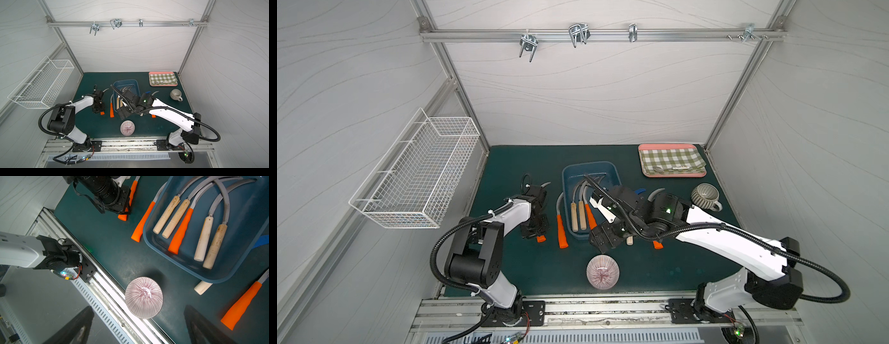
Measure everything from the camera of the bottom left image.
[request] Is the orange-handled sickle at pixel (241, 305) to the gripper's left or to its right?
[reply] Right.
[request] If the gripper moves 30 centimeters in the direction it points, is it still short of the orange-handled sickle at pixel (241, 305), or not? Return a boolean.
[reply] False
